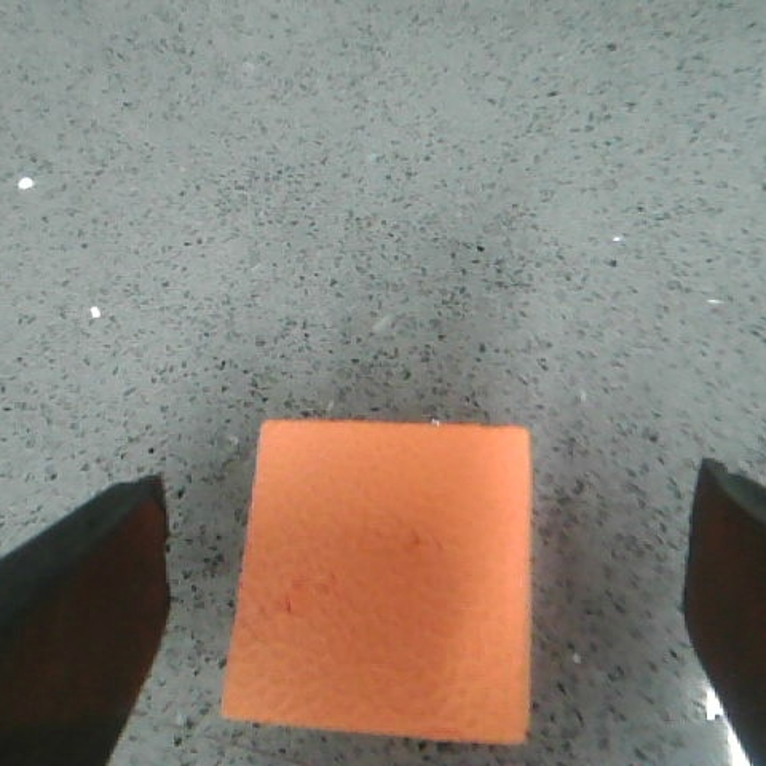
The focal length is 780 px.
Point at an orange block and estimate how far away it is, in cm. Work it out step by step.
Pixel: (383, 623)
Opposite edges: (374, 732), (386, 424)
Size in pixels = sqrt((386 - 374)^2 + (732 - 424)^2) = 308 px
True size ≈ 6.0 cm
Distance = focal length * true size / size in pixels = 780 * 6.0 / 308 = 15.2 cm
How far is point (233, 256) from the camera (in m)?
0.265
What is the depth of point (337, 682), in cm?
15.2
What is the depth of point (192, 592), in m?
0.225
